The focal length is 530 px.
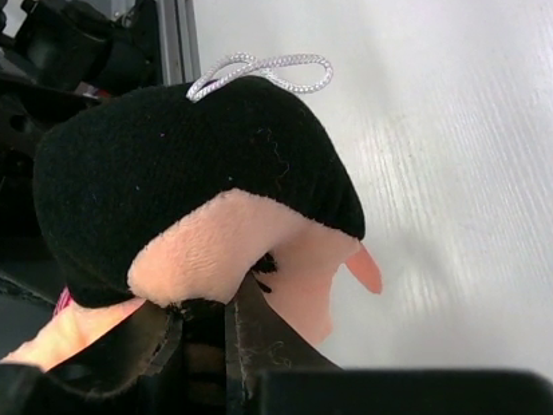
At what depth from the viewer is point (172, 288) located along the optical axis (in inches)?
4.40

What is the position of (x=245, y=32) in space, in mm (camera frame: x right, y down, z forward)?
(-31, -171, 514)

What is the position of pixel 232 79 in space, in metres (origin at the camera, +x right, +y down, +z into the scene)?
(-0.011, -0.032, 0.133)

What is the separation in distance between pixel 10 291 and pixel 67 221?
0.172 metres

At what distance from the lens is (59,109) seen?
10.34 inches

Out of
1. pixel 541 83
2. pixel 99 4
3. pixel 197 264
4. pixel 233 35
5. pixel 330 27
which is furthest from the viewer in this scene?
pixel 99 4

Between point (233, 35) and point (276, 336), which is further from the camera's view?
point (233, 35)

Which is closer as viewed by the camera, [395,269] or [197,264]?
[197,264]

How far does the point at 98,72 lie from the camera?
533 millimetres

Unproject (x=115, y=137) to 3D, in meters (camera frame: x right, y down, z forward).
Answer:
(-0.037, -0.016, 0.118)

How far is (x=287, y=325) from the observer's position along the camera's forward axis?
93mm

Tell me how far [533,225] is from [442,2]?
0.178 m

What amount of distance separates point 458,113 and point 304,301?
26.8cm

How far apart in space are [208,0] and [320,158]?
1.565 ft

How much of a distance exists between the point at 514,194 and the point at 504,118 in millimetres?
52

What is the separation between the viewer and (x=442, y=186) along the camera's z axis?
0.370 m

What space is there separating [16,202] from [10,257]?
32 millimetres

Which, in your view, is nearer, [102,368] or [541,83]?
[102,368]

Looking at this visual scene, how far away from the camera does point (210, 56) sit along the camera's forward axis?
1.757 feet

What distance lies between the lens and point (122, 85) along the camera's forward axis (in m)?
0.555

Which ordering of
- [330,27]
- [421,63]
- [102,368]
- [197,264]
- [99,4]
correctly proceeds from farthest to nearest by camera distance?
1. [99,4]
2. [330,27]
3. [421,63]
4. [197,264]
5. [102,368]

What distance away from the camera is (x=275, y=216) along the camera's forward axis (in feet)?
0.410

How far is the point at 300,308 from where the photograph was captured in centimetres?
15.1
